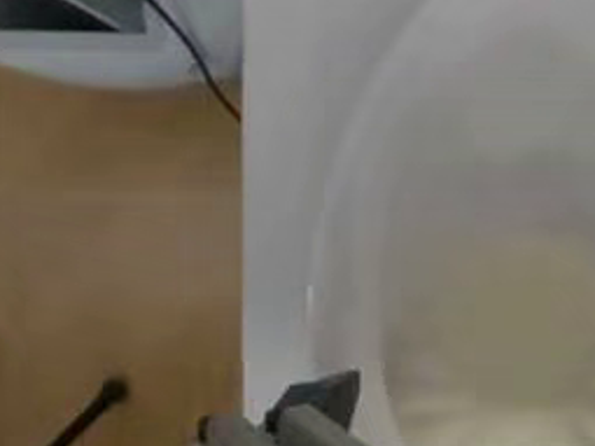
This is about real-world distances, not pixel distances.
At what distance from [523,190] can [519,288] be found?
31 millimetres

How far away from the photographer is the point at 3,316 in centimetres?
118.6

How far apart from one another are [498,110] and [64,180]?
977 mm

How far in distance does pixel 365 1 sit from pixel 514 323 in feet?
0.369

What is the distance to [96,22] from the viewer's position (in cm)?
84.0

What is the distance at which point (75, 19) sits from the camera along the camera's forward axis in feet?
2.779

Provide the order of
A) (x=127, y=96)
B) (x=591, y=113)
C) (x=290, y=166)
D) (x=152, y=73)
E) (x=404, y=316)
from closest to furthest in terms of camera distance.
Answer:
(x=591, y=113) → (x=404, y=316) → (x=290, y=166) → (x=152, y=73) → (x=127, y=96)

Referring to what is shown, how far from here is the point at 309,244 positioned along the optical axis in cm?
25.8

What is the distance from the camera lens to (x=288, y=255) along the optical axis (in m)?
0.262

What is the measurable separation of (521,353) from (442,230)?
0.048 metres

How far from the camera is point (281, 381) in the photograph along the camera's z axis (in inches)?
10.50

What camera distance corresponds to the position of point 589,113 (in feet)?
0.706

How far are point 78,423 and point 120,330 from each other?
0.128m

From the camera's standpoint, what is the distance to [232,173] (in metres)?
1.048

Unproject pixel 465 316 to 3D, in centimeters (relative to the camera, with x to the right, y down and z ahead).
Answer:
(5.2, 2.9, 23.5)

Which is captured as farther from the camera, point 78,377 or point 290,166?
point 78,377

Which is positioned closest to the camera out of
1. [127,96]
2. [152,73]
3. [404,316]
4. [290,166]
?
[404,316]

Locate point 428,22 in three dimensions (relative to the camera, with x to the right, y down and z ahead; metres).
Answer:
(0.036, -0.056, 0.212)

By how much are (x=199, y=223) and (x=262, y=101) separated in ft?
2.702

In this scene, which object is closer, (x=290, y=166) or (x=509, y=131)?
(x=509, y=131)

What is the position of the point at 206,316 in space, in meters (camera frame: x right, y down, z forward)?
(-0.114, 0.125, 1.088)

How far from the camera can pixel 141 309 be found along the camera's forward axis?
1.117 metres
